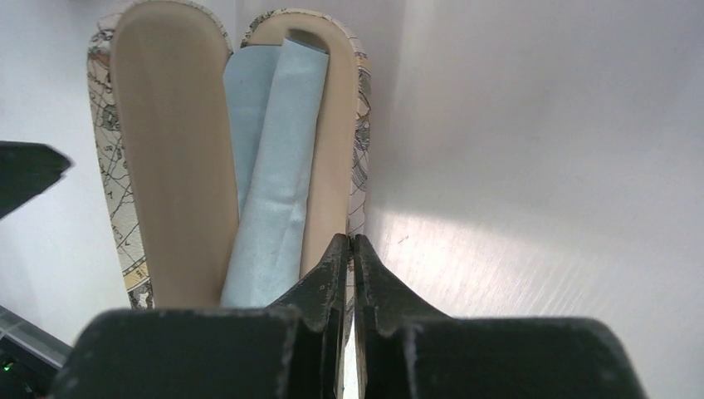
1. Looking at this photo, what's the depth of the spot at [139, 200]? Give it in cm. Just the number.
11.1
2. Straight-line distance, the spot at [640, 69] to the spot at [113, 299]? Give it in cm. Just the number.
35.1
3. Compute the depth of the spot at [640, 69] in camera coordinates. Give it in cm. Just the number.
11.3
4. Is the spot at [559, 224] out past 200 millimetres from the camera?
No
